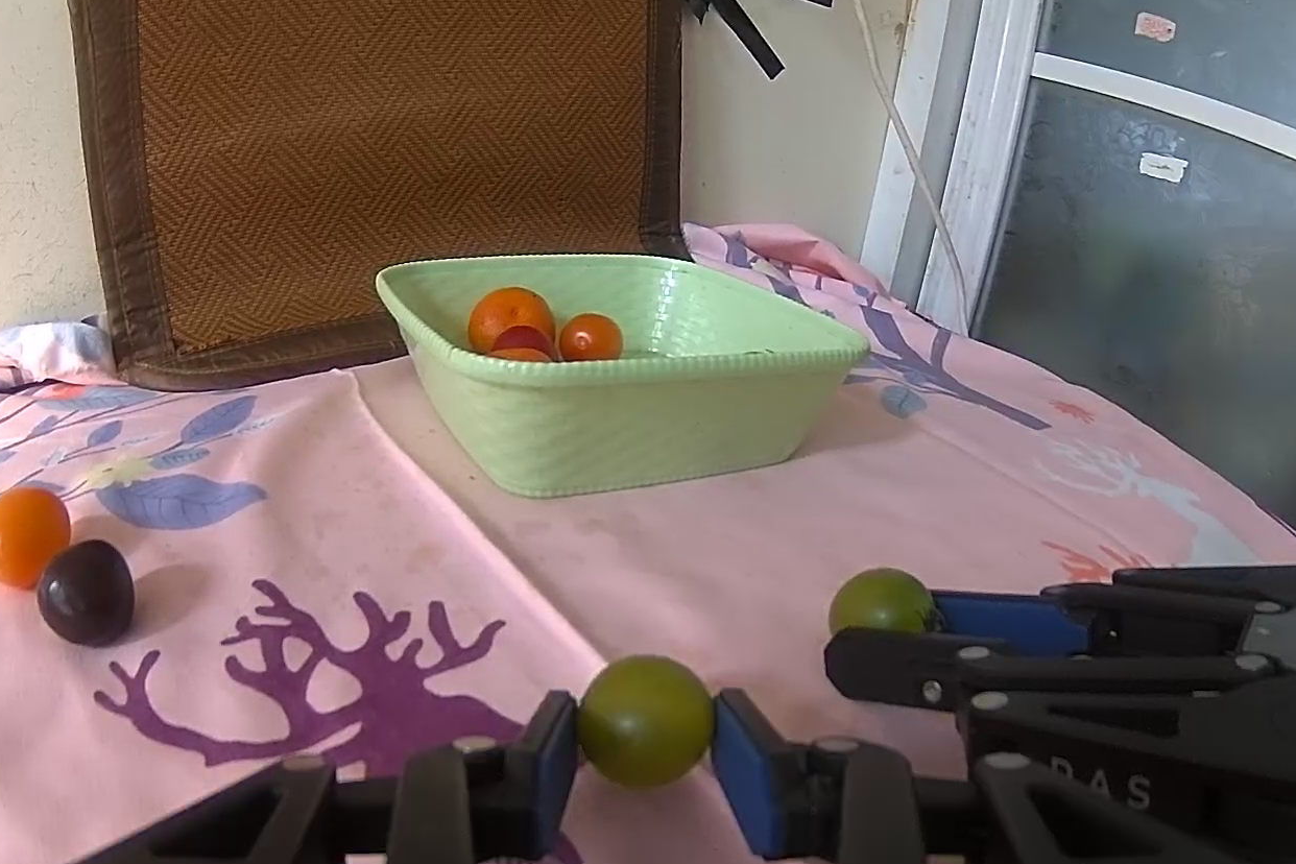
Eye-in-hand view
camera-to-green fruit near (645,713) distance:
144 millimeters
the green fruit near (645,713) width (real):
25 millimeters
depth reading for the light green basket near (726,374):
255 millimeters
